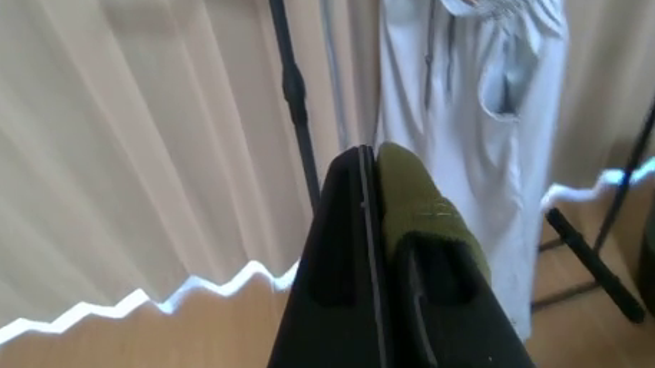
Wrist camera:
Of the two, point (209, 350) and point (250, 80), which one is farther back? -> Of point (209, 350) and point (250, 80), the one sitting further away is point (209, 350).
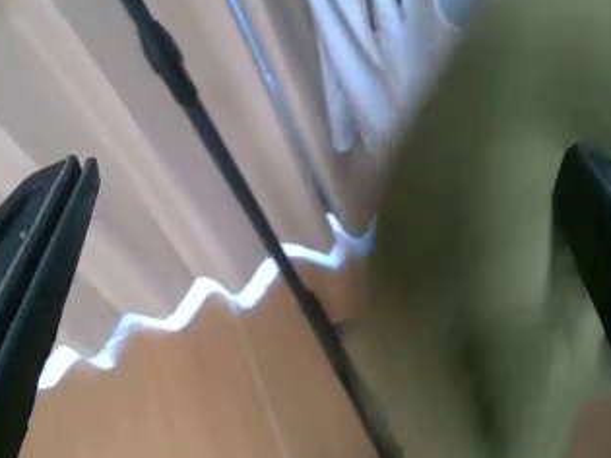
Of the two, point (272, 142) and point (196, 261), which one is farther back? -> Of point (272, 142) and point (196, 261), the one sitting further away is point (196, 261).
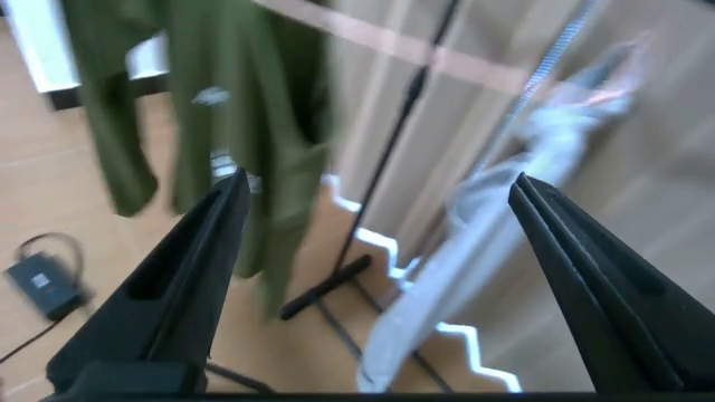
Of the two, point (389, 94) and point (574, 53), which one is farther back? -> Of point (389, 94) and point (574, 53), the one sitting further away is point (389, 94).
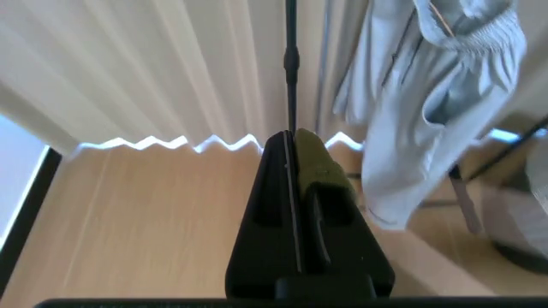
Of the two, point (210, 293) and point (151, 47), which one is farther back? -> Of point (210, 293) and point (151, 47), the one sitting further away is point (210, 293).
